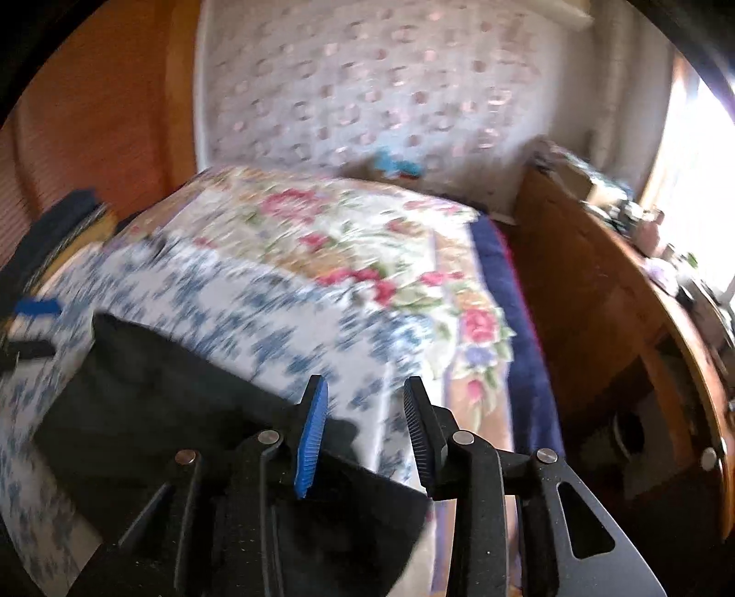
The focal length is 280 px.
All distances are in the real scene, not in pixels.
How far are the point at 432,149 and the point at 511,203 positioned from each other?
0.670 metres

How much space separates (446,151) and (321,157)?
0.816 meters

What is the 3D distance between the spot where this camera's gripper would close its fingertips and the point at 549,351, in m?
1.462

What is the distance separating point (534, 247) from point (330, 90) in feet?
5.172

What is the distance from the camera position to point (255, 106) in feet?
4.826

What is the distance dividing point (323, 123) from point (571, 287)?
1723 millimetres

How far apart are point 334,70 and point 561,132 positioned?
1.510 metres

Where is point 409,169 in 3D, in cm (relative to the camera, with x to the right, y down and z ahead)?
(27.0, -91.5, 166.9)

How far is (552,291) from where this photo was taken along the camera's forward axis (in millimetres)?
1302

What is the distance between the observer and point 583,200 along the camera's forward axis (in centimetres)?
108.4

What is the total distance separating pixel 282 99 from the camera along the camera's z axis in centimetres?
143.3

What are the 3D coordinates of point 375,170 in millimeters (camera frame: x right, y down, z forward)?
(56, -930, 1725)

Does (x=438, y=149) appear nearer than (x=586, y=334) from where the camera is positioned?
No

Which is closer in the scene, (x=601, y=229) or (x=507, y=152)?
(x=601, y=229)

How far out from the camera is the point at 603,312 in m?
0.927

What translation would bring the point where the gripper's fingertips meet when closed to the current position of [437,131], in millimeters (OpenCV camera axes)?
(431, -1167, 1375)

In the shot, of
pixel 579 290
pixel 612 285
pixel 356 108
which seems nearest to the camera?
pixel 612 285

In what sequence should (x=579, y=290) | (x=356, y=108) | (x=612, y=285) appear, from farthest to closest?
1. (x=356, y=108)
2. (x=579, y=290)
3. (x=612, y=285)

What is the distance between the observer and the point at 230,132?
63.38 inches

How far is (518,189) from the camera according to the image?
166.8cm

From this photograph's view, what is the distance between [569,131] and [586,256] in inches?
40.04

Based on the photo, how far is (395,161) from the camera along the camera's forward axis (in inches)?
65.83

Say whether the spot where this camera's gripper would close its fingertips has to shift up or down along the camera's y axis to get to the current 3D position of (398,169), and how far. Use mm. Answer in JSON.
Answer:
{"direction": "up", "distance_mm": 948}

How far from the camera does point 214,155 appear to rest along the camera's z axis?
1747 millimetres

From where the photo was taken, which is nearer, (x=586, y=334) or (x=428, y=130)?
(x=586, y=334)

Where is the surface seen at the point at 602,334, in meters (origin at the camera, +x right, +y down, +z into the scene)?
(0.995, 0.086, 0.923)

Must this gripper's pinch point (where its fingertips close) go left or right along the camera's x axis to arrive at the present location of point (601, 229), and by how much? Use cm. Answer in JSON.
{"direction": "right", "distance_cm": 106.1}
